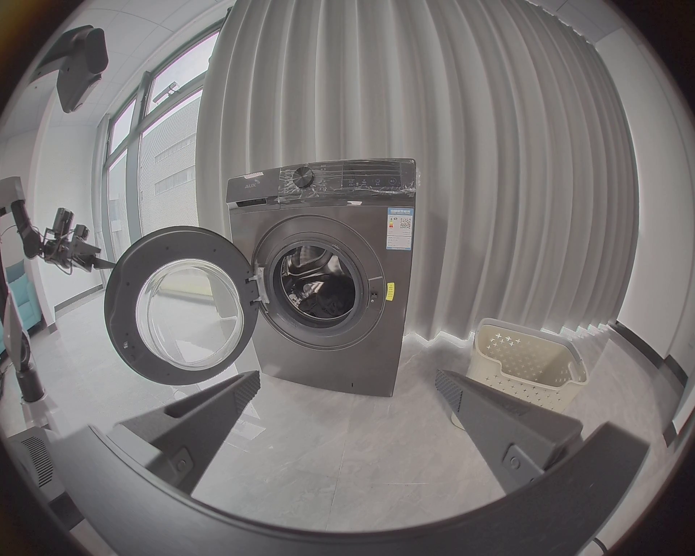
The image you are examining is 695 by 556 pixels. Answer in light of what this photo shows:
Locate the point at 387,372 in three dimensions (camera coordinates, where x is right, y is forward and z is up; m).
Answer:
(0.144, 0.625, -0.338)

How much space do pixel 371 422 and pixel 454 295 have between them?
0.779 meters

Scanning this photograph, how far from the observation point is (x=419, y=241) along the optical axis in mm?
916

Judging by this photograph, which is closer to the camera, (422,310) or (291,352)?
(291,352)

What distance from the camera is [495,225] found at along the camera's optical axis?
0.778 meters

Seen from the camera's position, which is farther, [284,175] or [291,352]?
[291,352]

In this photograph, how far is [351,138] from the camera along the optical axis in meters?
0.808

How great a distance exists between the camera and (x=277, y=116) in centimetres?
76.6

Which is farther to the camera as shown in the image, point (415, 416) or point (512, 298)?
point (512, 298)

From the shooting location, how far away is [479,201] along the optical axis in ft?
2.518

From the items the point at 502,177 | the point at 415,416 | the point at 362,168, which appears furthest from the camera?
the point at 502,177

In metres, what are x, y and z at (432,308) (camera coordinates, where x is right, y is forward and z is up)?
(0.466, 0.970, -0.170)

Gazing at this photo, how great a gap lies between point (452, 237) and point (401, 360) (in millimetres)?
668

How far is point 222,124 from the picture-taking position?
2.540 ft

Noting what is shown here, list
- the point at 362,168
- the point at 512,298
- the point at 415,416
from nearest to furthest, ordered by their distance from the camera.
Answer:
the point at 362,168 < the point at 415,416 < the point at 512,298

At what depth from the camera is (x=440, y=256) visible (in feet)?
2.881

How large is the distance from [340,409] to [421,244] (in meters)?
0.843

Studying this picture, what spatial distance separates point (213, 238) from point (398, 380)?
894 mm

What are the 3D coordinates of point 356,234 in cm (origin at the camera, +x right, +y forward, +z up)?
(2.4, 49.7, 11.5)

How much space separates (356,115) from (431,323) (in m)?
1.163

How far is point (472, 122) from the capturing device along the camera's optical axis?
2.123 ft

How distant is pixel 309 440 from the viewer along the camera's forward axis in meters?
0.509

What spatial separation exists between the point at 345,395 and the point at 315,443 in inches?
9.37
